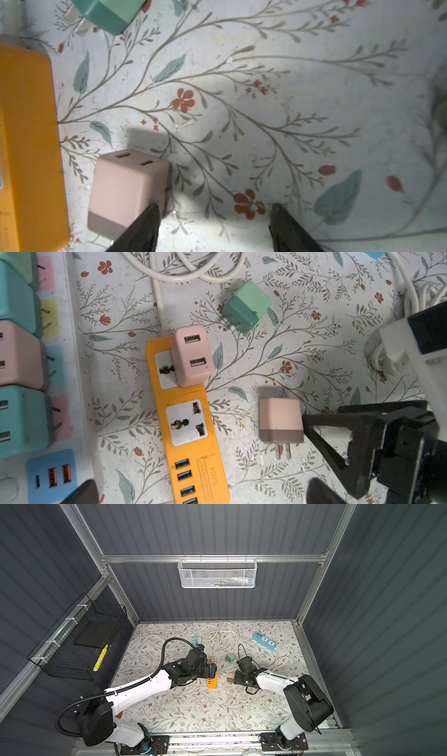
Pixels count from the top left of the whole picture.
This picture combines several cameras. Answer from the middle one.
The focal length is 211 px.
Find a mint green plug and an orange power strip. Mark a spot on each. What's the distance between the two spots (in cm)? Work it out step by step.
Mint green plug: pixel (247, 308), depth ≈ 24.1 cm
Orange power strip: pixel (187, 429), depth ≈ 19.5 cm
Gap across the image ≈ 13.4 cm
Depth gap = 24.1 - 19.5 = 4.6 cm
Total distance = √(gap across the image² + depth gap²) = √(13.4² + 4.6²) = 14.2 cm
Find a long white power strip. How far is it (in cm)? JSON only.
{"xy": [65, 280], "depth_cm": 20.0}
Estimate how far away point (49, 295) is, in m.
0.194
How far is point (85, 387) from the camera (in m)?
0.192
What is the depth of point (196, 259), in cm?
27.2
